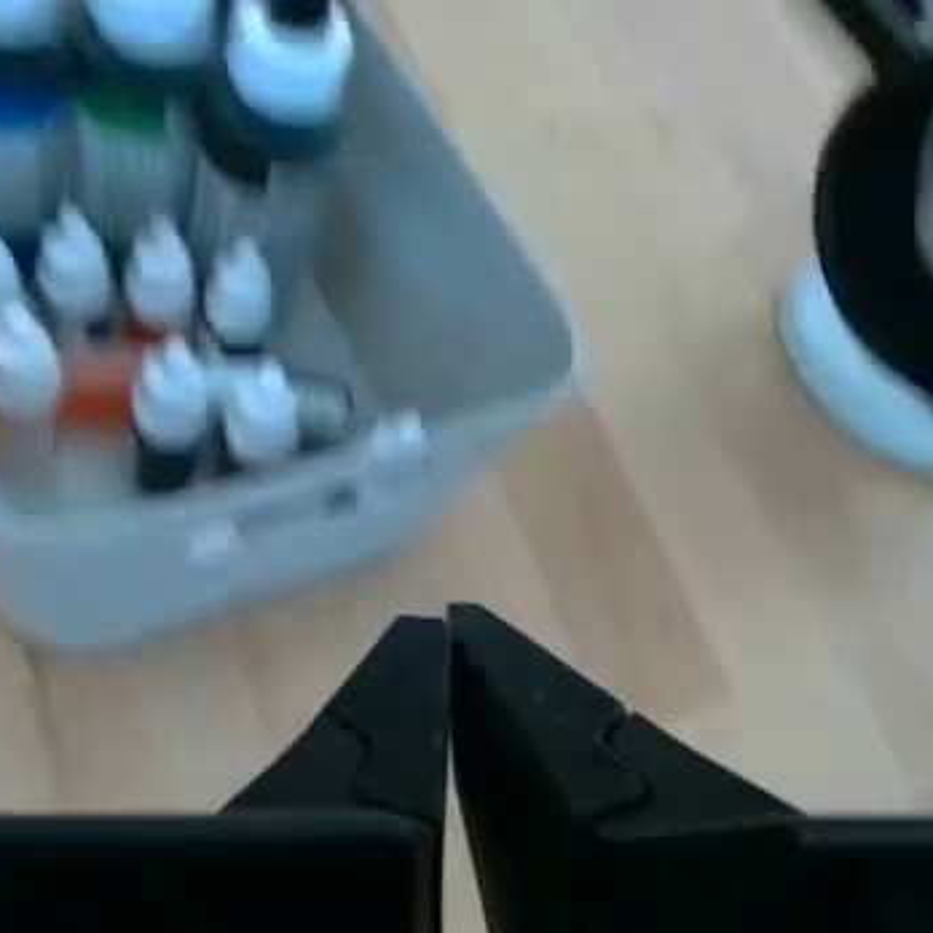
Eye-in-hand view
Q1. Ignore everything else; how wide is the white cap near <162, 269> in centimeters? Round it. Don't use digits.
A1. Two centimetres.

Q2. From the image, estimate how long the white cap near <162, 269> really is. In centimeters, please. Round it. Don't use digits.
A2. Three centimetres.

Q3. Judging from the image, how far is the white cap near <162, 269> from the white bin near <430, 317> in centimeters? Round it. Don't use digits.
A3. Eight centimetres.

